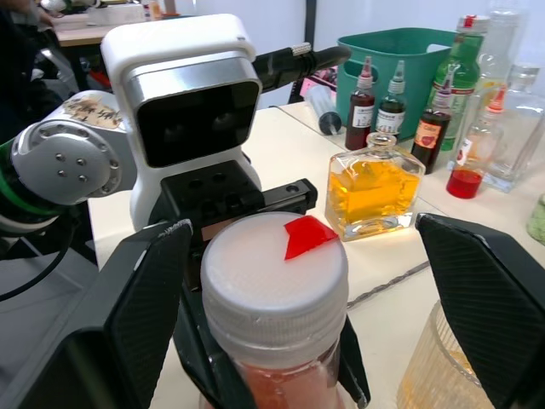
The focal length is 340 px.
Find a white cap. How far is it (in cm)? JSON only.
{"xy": [275, 311], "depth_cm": 7.8}
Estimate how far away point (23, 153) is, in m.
0.192
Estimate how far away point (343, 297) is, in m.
0.090
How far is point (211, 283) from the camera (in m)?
0.085
